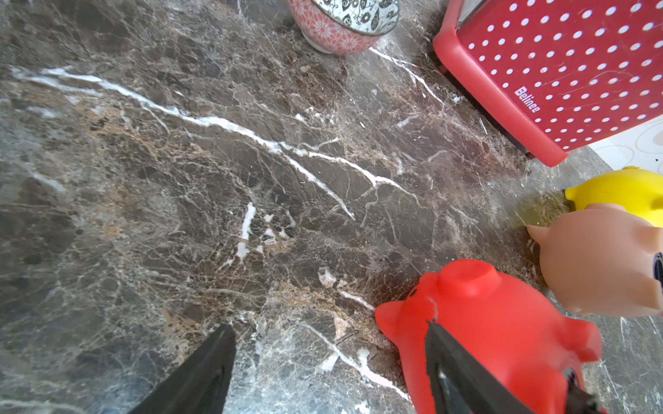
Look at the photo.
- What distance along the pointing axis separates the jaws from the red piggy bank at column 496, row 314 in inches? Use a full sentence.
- The along-axis distance from the fingertips to the red piggy bank at column 496, row 314 works out to 1.1 in.
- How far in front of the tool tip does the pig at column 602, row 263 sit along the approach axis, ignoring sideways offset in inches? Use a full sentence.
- To be level with the pig at column 602, row 263, the gripper must still advance 5.2 in.
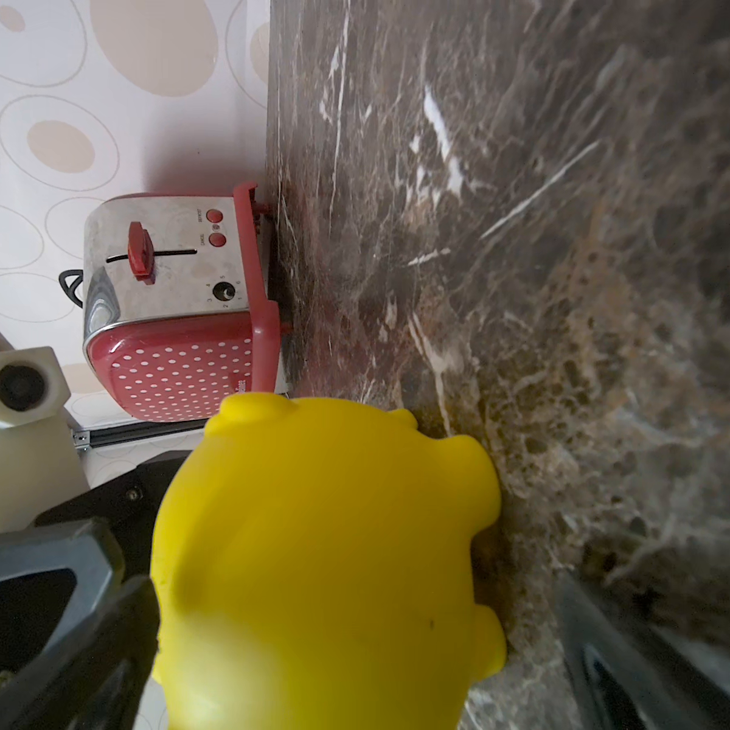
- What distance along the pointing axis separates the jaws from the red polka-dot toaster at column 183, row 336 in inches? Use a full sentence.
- The along-axis distance from the fingertips to the red polka-dot toaster at column 183, row 336 works out to 11.0 in.
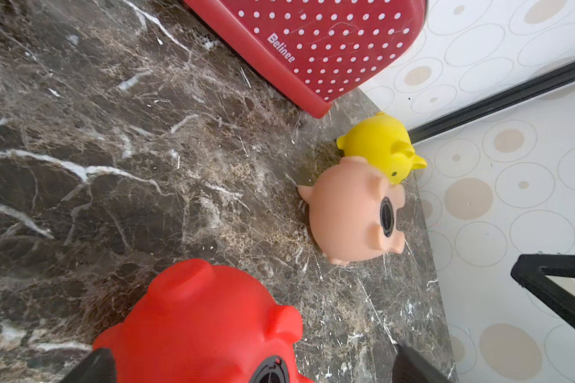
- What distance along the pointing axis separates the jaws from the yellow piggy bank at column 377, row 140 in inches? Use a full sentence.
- The along-axis distance from the fingertips to the yellow piggy bank at column 377, row 140 works out to 15.0 in.
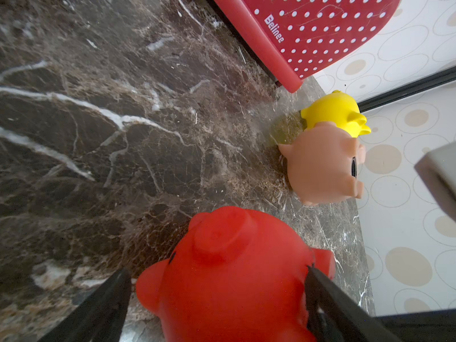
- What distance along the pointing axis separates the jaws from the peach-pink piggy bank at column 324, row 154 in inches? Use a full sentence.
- The along-axis distance from the fingertips to the peach-pink piggy bank at column 324, row 154 works out to 7.3 in.
